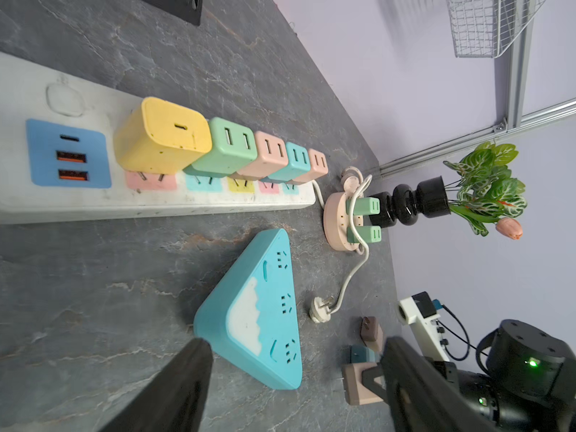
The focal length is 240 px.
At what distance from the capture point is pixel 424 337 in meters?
0.303

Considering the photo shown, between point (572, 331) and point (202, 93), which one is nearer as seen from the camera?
point (202, 93)

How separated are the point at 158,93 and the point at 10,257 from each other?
0.155 m

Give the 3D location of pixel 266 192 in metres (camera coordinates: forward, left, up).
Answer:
(0.264, 0.023, 0.024)

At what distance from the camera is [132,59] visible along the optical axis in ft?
0.673

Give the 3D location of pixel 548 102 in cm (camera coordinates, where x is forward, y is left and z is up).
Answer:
(64.6, -71.5, 29.1)

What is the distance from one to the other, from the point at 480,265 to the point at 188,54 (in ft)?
2.643

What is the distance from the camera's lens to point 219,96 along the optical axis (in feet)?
0.917

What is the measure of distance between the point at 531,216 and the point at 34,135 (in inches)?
36.37

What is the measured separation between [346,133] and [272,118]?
32.0 cm

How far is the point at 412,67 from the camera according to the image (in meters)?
0.579

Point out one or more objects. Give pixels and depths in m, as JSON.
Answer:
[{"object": "power strip", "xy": [56, 203], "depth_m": 0.127}]

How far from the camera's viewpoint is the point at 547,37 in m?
0.507

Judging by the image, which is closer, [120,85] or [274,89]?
[120,85]

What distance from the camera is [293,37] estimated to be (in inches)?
19.16

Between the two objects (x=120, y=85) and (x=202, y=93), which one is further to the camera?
(x=202, y=93)

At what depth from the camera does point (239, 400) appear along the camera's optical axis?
0.220 metres

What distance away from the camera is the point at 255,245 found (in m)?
0.242
